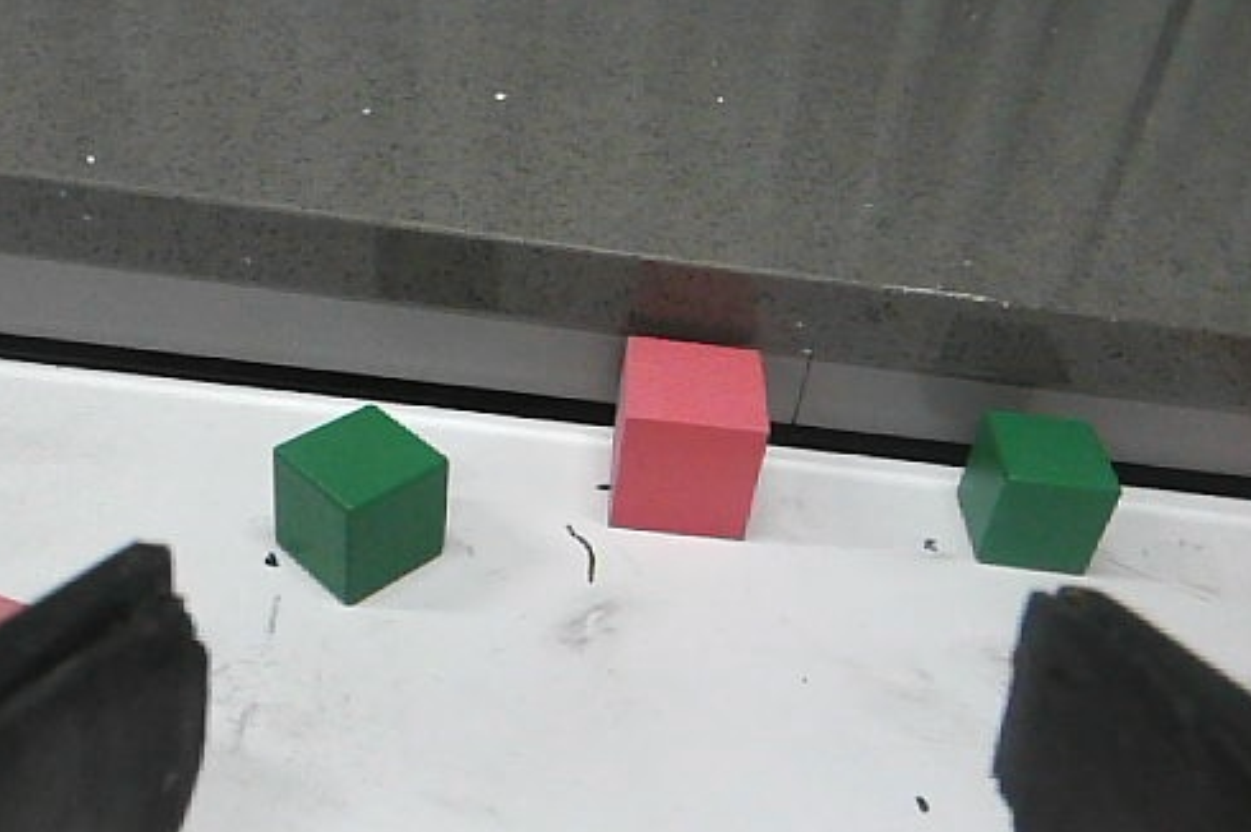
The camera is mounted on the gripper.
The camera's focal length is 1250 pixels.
Question: If objects are stored in an array ordered by image column, with index 0 at the left, which gets the last index: the red cube at x=693, y=417 or the green cube at x=358, y=481?
[A] the green cube
[B] the red cube
Answer: [B] the red cube

Question: After a quarter turn to the left, which edge would the green cube at x=358, y=481 be closer to, the top or bottom?
[A] bottom
[B] top
Answer: [A] bottom

